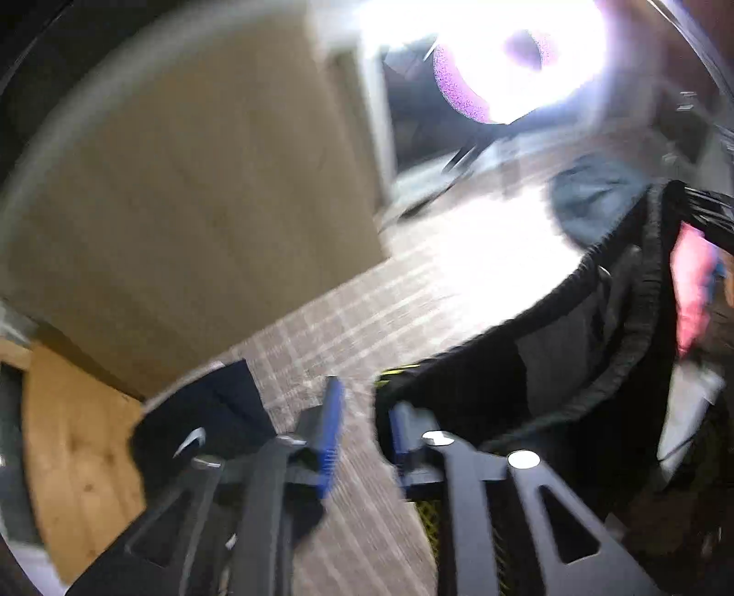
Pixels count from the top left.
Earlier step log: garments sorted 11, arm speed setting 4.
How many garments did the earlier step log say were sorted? The log said 11 garments were sorted.
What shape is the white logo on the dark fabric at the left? It is a curved swoosh, like a tick mark.
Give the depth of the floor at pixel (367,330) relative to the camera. 0.399 metres.
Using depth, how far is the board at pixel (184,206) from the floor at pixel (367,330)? 0.287 metres.
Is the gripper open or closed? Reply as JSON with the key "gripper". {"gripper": "open"}
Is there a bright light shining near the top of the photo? Yes, there is.
